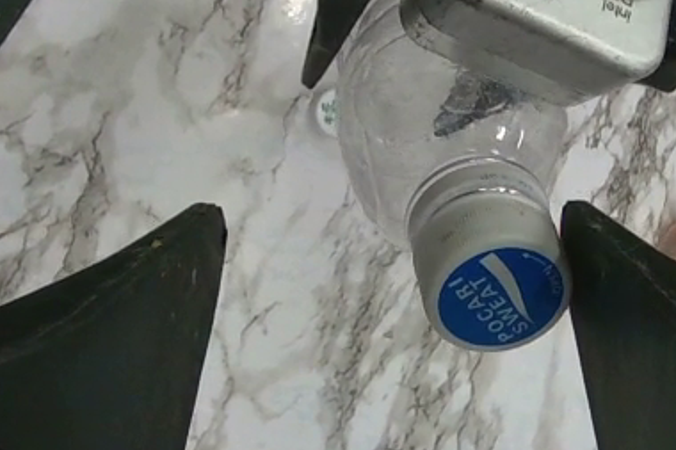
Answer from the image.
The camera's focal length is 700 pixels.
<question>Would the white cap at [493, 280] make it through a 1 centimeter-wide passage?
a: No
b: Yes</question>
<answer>a: No</answer>
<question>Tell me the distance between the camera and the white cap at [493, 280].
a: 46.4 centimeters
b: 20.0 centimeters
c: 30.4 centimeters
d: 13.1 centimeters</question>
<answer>d: 13.1 centimeters</answer>
